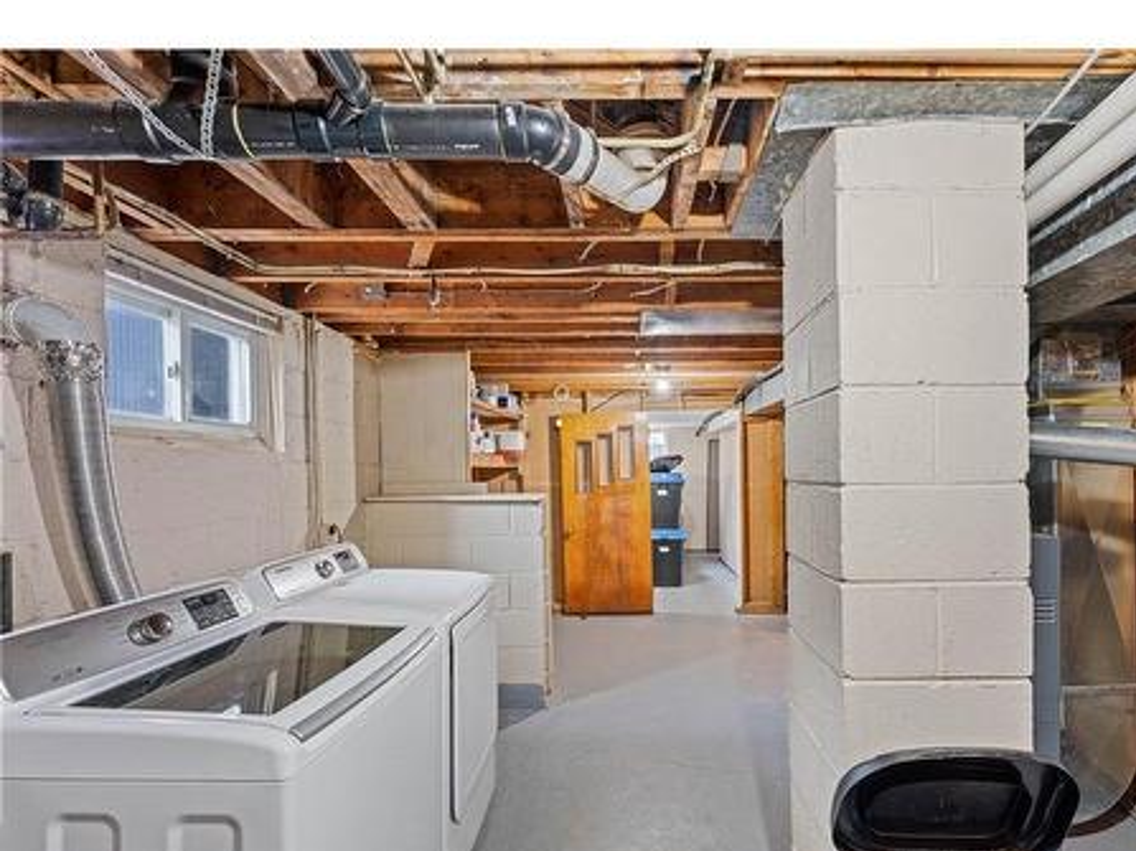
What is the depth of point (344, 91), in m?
1.173
